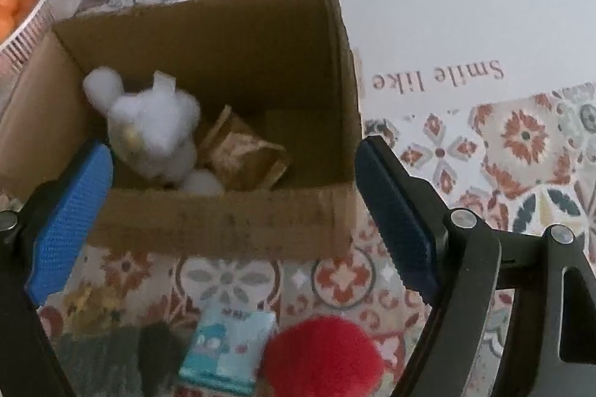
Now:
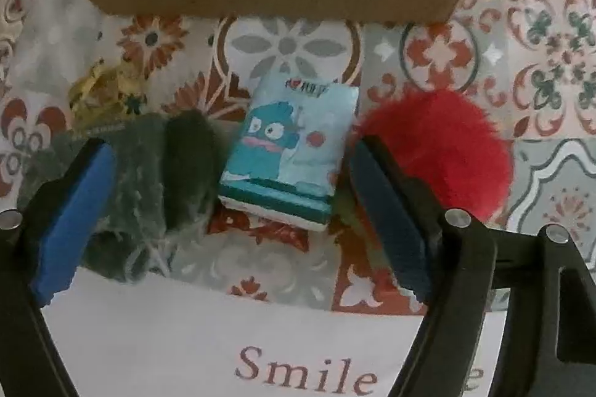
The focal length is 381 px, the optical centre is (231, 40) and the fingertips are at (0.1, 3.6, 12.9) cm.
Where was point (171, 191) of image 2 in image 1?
[146, 378]
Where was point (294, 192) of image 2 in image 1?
[229, 381]
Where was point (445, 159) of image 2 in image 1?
[323, 371]
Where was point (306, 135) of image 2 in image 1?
[234, 346]
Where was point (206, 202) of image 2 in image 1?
[171, 385]
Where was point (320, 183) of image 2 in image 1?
[246, 376]
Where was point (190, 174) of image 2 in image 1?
[158, 368]
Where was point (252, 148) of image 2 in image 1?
[198, 354]
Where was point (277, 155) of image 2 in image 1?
[215, 359]
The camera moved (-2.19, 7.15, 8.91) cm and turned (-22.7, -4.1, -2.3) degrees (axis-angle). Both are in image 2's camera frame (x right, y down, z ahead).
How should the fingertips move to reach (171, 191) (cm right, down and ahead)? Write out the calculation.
In image 1: (146, 378)
Lens distortion: too large to triangulate
Estimated depth ~ 16.6 cm
Right of the camera ~ -2.8 cm
Down from the camera ~ 7.1 cm
From the fingertips = (right, down, depth) - fingertips = (-2.8, 7.1, 16.6) - (0.1, 3.6, 12.9) = (-2.9, 3.5, 3.7) cm
If I closed now, would that point be between the fingertips? no
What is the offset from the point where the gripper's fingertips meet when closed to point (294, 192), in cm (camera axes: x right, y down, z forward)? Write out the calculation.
In image 1: (229, 381)
Lens distortion: too large to triangulate
Estimated depth ~ 15.3 cm
Right of the camera ~ 2.7 cm
Down from the camera ~ 6.6 cm
From the fingertips = (right, down, depth) - fingertips = (2.7, 6.6, 15.3) - (0.1, 3.6, 12.9) = (2.6, 3.0, 2.4) cm
If I closed now, would that point be between the fingertips? no
